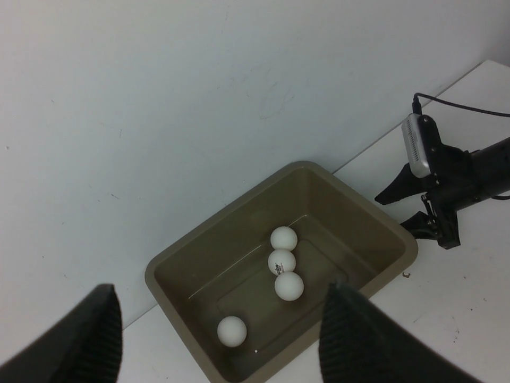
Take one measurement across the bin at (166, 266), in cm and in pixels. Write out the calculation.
True span ≈ 30.5 cm
Edges: (182, 339), (371, 202)
Apparent span = √((371 - 182)² + (339 - 202)²) = 233 px
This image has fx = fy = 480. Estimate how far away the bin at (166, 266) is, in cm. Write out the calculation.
Distance from the camera = focal length × true span / apparent span = 480 × 30.5 / 233 = 62.8 cm
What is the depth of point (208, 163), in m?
0.616
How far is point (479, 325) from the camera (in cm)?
61.0
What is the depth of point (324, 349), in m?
0.113
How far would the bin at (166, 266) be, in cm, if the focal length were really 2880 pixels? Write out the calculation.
Distance from the camera = focal length × true span / apparent span = 2880 × 30.5 / 233 = 377.0 cm
